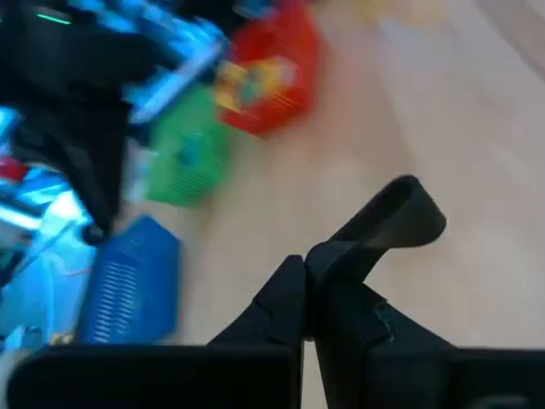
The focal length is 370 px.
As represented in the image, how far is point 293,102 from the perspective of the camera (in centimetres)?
39.7

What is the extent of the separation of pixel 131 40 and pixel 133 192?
0.48m

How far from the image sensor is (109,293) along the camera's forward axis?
476 mm

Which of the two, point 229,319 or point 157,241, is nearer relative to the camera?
point 229,319

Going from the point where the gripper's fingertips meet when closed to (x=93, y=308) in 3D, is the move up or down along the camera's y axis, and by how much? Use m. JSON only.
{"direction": "down", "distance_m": 0.111}

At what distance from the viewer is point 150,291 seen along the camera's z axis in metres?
0.40

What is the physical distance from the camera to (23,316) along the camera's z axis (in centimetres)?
348.6

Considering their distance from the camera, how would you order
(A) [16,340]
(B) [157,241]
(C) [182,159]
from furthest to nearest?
1. (A) [16,340]
2. (C) [182,159]
3. (B) [157,241]

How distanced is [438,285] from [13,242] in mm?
5115

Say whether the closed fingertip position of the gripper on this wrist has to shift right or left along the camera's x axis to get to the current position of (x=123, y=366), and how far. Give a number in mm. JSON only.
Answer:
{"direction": "left", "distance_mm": 24}

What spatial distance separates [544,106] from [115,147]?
0.28 metres

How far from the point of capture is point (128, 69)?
0.692 ft

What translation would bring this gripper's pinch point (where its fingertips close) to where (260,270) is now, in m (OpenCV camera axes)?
(-0.021, 0.045, 0.249)

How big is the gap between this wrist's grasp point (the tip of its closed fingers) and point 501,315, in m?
0.16

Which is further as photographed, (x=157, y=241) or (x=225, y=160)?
(x=225, y=160)

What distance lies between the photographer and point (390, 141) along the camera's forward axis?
31.8 cm

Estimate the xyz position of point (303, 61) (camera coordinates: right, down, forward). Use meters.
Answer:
(0.034, -0.154, 0.399)

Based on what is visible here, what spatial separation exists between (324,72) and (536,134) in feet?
0.83

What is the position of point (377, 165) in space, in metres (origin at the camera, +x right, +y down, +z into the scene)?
(0.090, -0.034, 0.316)

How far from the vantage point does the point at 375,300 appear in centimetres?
7.5

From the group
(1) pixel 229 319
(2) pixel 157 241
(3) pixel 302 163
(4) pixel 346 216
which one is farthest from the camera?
(2) pixel 157 241

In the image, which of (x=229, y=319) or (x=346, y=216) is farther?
(x=229, y=319)

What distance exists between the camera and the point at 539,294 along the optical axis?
19.8 centimetres

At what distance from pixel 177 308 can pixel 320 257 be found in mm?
368

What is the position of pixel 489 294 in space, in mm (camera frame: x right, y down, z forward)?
(127, 53, 214)

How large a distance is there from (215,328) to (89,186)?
0.636 ft

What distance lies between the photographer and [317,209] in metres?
0.34
